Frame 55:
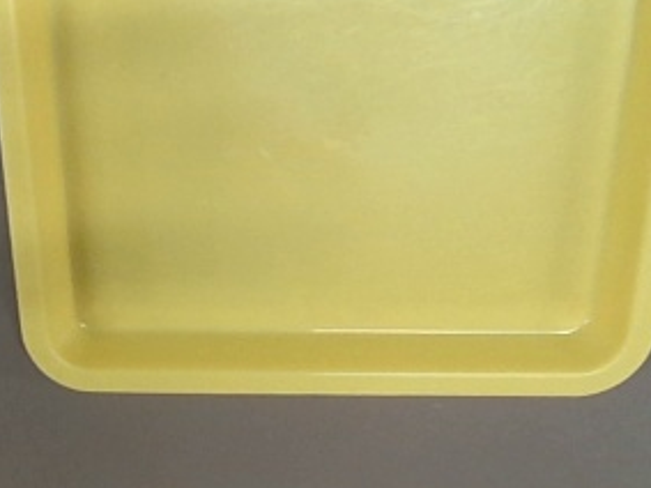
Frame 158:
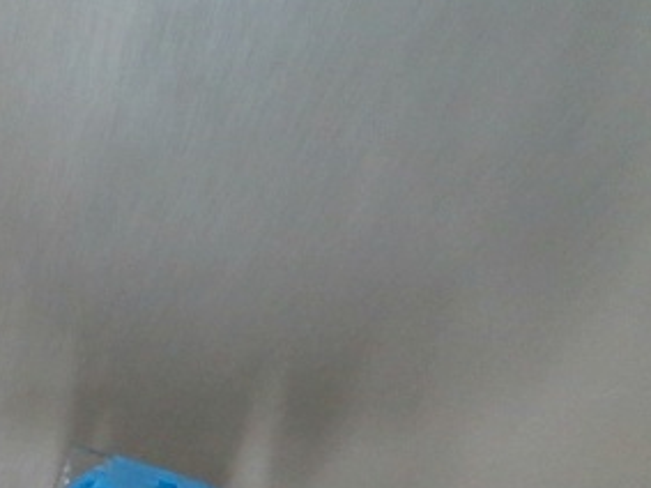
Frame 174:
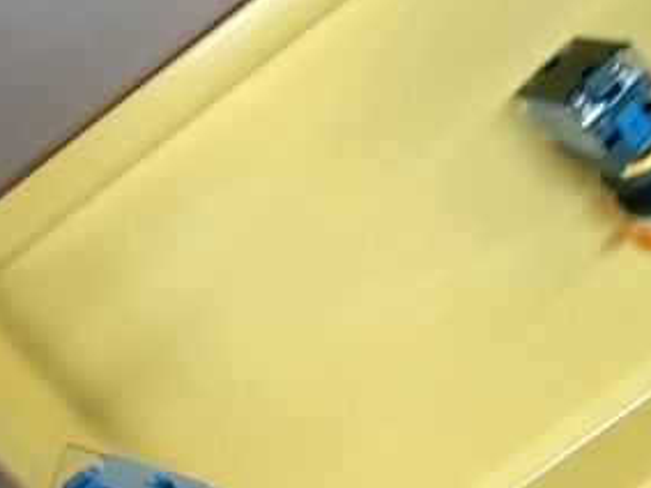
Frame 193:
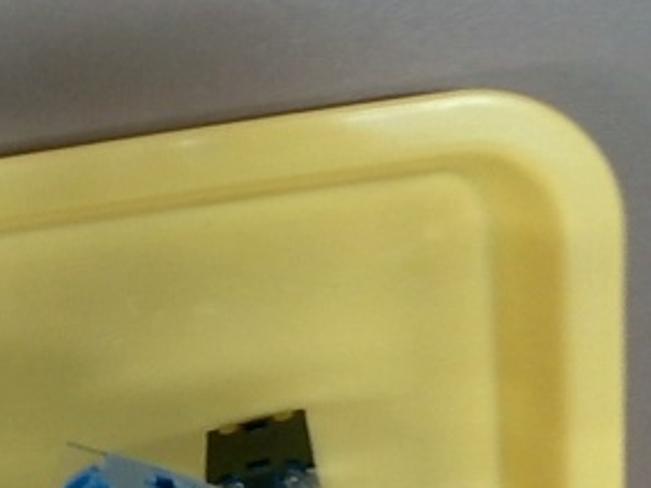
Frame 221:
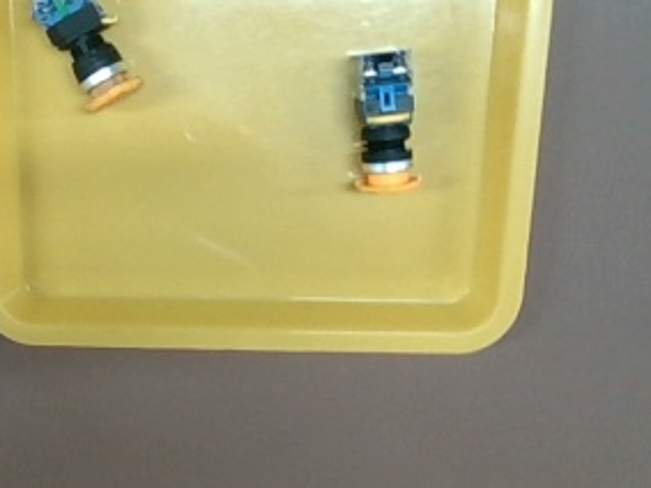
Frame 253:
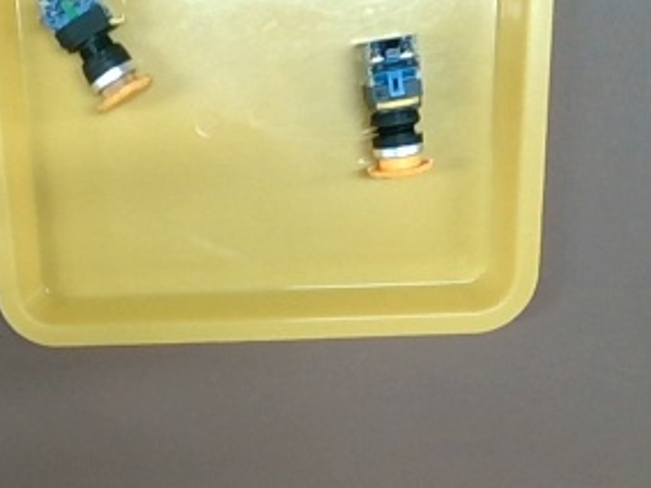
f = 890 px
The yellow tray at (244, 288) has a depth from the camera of 22.5 inches.
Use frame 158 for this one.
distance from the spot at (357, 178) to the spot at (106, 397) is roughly 2.8 inches
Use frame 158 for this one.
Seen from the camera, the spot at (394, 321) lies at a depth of 7.6 inches.
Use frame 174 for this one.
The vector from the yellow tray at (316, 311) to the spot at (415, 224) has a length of 1.9 inches.
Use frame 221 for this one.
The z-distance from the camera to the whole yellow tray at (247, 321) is 21.6 inches.
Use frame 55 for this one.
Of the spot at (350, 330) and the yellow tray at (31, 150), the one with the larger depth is the spot at (350, 330).
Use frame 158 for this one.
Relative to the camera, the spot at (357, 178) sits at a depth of 7.5 inches.
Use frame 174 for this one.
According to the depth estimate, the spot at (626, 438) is 15.5 inches from the camera.
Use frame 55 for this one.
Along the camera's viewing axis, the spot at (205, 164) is 18.4 inches out.
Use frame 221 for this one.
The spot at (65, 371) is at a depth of 22.3 inches.
